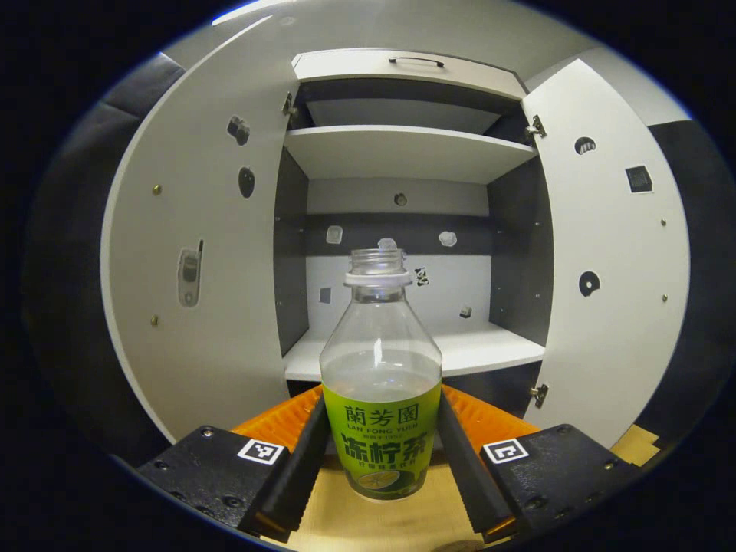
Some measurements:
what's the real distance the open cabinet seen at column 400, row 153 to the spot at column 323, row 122 0.275 meters
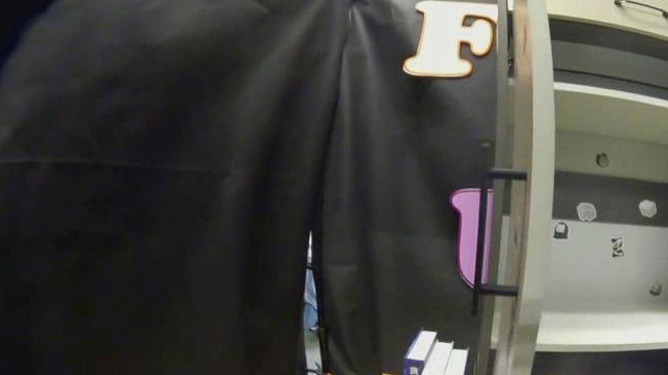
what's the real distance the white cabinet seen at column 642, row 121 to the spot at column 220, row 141 0.739 meters
